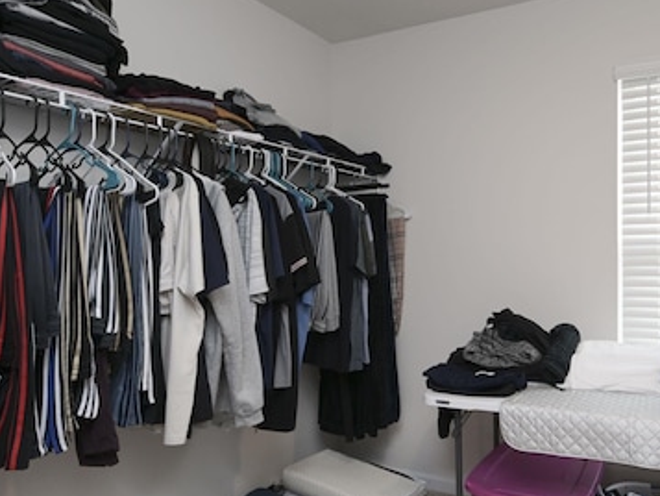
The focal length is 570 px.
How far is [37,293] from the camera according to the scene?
1507mm

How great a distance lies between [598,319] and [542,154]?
0.81m

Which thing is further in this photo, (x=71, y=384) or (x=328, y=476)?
(x=328, y=476)

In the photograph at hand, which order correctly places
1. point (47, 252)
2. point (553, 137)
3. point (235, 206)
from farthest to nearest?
point (553, 137), point (235, 206), point (47, 252)

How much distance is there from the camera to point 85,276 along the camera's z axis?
5.40 ft

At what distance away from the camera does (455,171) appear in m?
2.86

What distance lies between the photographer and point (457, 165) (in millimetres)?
2856

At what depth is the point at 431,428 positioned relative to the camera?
2.92 metres

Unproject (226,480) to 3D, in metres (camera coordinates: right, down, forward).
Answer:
(-0.45, 1.04, 2.55)

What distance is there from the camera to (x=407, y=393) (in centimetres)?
302

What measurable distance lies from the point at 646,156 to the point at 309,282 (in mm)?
1578

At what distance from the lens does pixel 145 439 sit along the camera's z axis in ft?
7.29

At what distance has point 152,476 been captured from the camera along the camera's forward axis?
88.5 inches

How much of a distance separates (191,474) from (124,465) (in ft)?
1.07

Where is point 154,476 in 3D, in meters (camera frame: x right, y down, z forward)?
(-0.66, 0.89, 2.26)

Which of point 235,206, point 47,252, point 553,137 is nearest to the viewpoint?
point 47,252

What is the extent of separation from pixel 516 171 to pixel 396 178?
2.20ft

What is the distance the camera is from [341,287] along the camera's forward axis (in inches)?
97.8

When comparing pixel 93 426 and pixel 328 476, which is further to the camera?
pixel 328 476

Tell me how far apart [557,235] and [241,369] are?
1570mm

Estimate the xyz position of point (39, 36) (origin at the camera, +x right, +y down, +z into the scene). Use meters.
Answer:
(-0.80, -0.59, 1.76)

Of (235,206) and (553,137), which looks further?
(553,137)

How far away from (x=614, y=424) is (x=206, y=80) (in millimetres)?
2093
